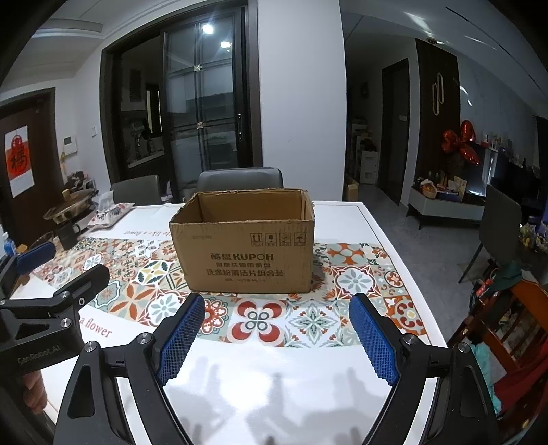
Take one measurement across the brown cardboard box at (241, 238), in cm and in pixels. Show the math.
Physical span ≈ 20.5 cm
Edges: (241, 190), (241, 292)
Span in the image = 292 - 190 = 102 px
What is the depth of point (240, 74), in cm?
119.7
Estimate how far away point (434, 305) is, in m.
1.10
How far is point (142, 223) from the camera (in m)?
0.68
